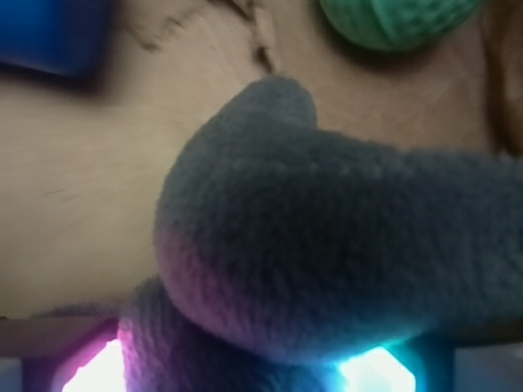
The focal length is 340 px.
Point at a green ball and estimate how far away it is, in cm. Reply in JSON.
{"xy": [401, 7], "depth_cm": 6.4}
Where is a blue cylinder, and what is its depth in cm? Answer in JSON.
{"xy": [9, 17], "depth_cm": 5.6}
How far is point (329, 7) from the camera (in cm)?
7.5
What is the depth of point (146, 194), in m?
0.085
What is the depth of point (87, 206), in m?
0.083
